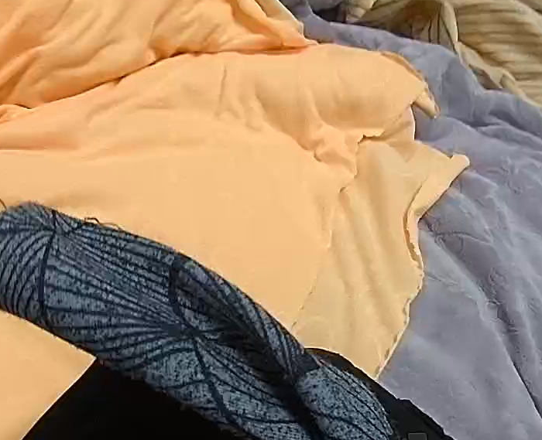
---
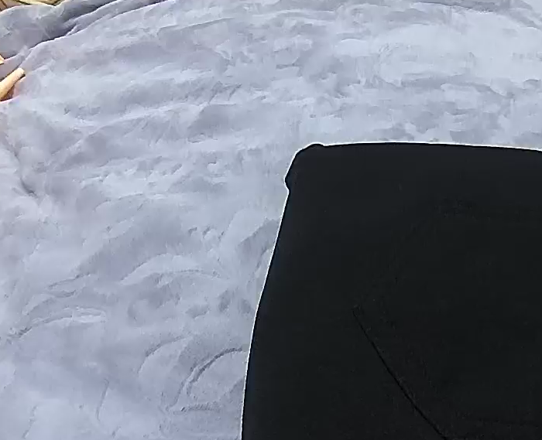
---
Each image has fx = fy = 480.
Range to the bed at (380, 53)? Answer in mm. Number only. 369
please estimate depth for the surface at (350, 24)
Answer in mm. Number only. 418
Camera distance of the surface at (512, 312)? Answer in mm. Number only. 133
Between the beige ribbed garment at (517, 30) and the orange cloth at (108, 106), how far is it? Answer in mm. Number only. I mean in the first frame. 644
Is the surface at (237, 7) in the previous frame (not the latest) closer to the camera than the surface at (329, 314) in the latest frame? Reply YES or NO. NO.
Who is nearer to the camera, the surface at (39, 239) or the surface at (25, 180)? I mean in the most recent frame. surface at (39, 239)
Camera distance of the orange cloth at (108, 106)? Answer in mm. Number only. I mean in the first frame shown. 417
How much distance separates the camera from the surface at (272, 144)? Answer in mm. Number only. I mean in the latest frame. 301
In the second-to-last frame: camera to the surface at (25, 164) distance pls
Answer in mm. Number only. 353
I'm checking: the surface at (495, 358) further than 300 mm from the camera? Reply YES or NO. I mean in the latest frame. NO.
